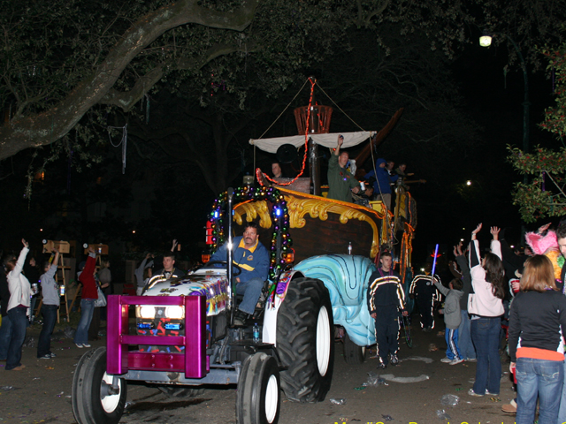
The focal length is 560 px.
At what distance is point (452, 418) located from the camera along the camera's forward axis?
20.2 ft

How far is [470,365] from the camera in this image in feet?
31.4

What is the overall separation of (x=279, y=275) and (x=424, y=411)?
2.26 meters

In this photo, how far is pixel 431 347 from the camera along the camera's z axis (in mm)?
11686

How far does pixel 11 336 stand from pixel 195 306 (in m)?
4.86

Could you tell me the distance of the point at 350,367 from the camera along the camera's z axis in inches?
366

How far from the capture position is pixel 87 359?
17.5 ft

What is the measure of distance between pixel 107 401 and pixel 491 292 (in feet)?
15.2

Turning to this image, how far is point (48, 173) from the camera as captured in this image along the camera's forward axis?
29.2 metres

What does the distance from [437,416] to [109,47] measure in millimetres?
10256

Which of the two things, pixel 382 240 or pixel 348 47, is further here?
pixel 348 47

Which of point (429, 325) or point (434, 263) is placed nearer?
point (434, 263)

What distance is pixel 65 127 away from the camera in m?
10.5

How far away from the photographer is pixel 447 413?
6301mm

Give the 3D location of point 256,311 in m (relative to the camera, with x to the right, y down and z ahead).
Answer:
(-0.31, 1.16, 6.49)

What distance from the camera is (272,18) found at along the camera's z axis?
1243 cm

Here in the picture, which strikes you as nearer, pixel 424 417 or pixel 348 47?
pixel 424 417

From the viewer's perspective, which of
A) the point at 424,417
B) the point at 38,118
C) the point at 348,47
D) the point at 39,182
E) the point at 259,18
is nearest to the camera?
the point at 424,417

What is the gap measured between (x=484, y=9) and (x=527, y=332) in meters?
11.6

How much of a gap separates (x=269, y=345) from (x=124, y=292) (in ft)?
27.6

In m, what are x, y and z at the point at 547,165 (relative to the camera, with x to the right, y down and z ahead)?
(4.80, -0.84, 10.32)

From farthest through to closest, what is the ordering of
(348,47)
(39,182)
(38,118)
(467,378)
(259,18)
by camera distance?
(39,182) → (348,47) → (259,18) → (38,118) → (467,378)

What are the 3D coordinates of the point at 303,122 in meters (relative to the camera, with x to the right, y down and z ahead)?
(0.48, -2.07, 12.85)
